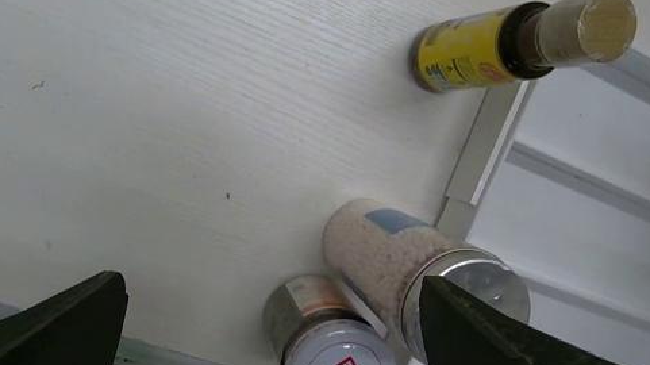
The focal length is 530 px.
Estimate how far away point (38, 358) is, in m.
0.101
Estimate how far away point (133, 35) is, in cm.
31.7
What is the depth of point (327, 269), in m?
0.373
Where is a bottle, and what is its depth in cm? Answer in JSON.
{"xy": [510, 45], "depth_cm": 24.9}
